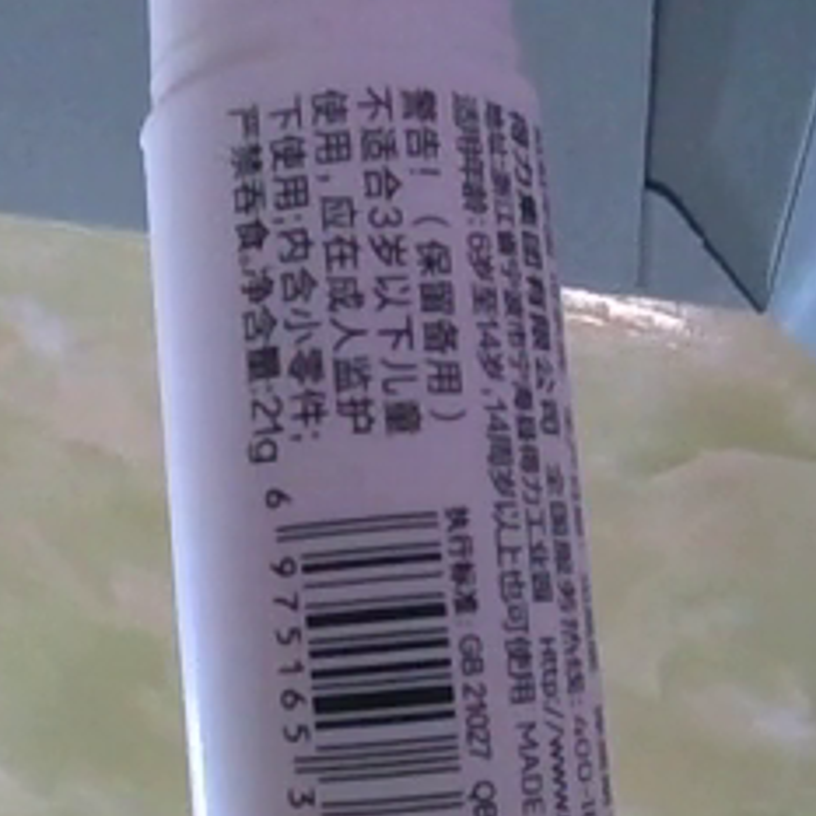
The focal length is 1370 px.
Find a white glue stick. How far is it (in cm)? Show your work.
Location: (369, 418)
Opposite edges: (164, 427), (565, 386)
Span in the image = √((565 - 164)² + (427 - 386)²) = 403 px
Physical span ≈ 2.3 cm
Depth = focal length × physical span / span in the image = 1370 × 2.3 / 403 = 7.8 cm
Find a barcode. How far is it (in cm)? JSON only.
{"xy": [376, 586], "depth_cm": 7.3}
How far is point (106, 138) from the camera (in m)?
0.166
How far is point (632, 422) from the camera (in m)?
0.183
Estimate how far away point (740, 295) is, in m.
0.166
